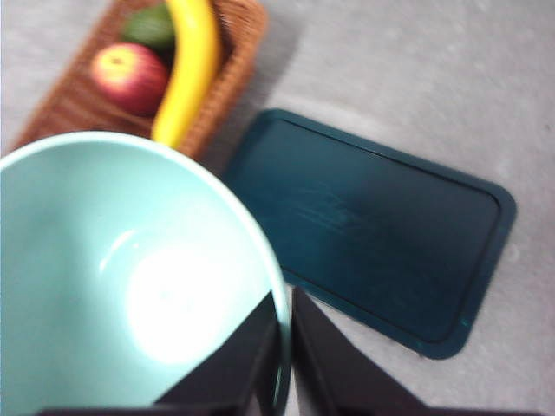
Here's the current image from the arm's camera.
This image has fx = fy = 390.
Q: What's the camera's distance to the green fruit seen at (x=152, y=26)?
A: around 419 mm
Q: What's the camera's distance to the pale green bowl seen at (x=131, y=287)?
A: around 165 mm
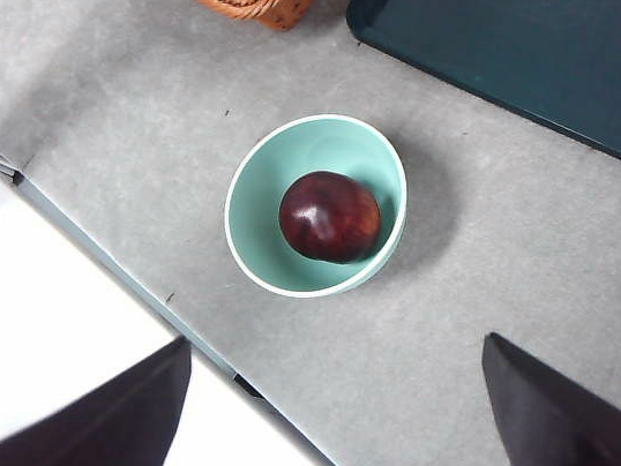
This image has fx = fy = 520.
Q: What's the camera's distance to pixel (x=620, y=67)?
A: around 325 mm
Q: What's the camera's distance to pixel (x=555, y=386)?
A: around 92 mm
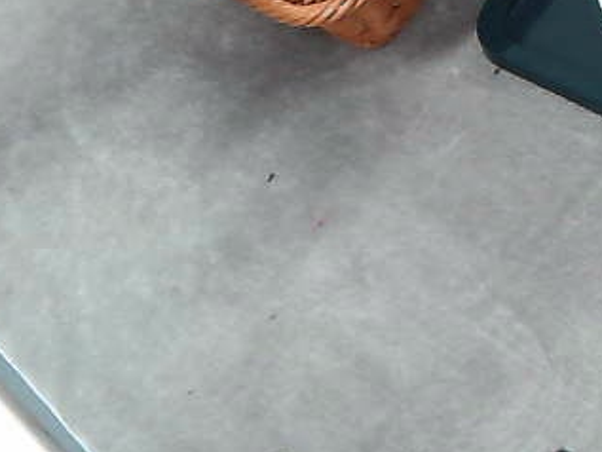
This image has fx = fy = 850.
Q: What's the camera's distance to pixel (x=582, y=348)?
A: around 317 mm
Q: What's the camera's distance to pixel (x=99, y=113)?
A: around 517 mm
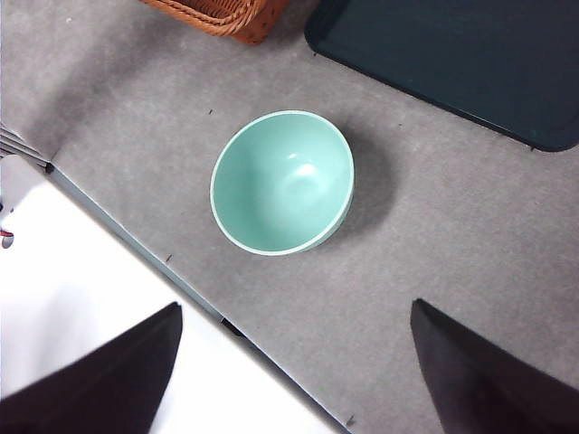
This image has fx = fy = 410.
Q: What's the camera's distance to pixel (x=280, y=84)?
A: around 411 mm
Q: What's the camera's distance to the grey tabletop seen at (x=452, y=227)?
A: around 317 mm
